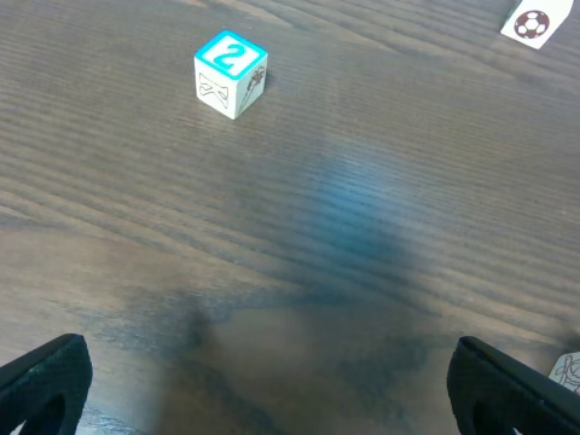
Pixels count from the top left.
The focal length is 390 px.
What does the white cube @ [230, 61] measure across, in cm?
4.3cm
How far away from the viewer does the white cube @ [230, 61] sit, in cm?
20.6cm
